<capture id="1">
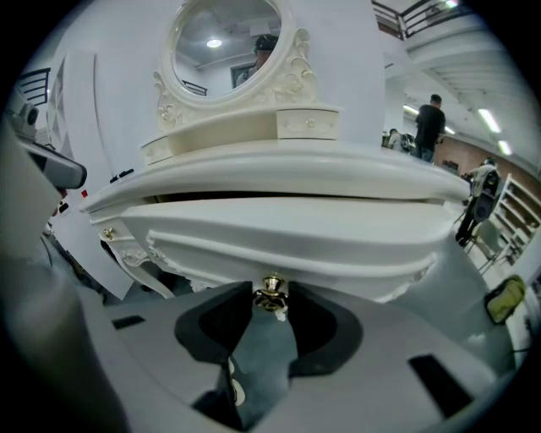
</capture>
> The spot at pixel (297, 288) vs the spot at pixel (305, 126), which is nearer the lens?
the spot at pixel (297, 288)
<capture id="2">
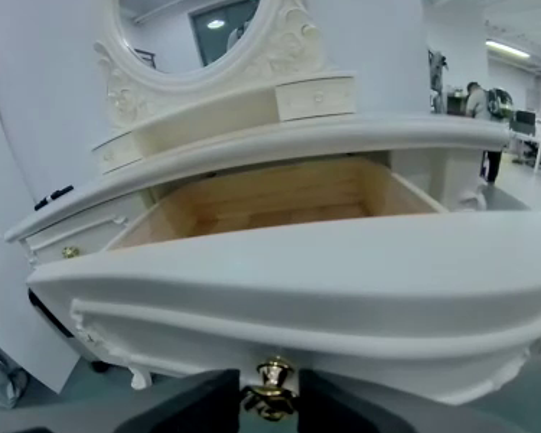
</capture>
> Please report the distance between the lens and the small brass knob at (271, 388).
3.2 in
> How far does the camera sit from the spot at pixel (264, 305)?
3.1 in
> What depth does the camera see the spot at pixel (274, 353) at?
3.4 in
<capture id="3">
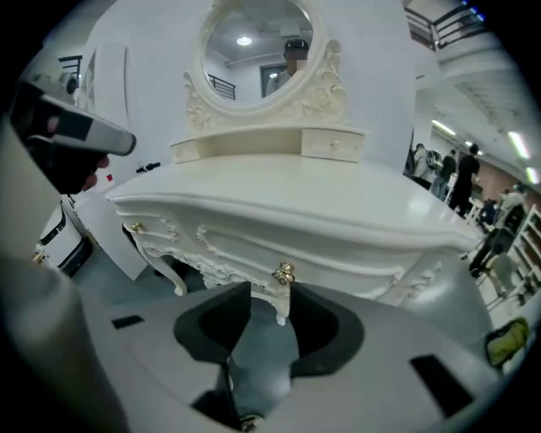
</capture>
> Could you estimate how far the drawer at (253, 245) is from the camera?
6.2 in
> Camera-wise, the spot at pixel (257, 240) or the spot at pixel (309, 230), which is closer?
the spot at pixel (309, 230)
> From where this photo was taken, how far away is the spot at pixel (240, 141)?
16.9 in
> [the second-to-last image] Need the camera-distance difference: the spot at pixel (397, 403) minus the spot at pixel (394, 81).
-19.4 in
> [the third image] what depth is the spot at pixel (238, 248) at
7.1 in
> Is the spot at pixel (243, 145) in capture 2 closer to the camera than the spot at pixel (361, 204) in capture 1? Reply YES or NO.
NO
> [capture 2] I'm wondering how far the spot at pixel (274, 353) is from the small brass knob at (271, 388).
0.7 in
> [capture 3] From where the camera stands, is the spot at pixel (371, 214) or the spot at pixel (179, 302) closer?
the spot at pixel (179, 302)
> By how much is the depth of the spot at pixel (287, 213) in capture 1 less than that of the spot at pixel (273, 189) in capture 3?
2.2 in
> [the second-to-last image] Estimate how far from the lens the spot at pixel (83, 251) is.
13.1 in
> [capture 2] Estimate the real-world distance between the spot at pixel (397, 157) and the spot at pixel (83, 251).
21.0 in
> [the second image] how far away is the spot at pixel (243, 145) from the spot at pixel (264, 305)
7.1 in
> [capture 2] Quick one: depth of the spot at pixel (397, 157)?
10.0 in
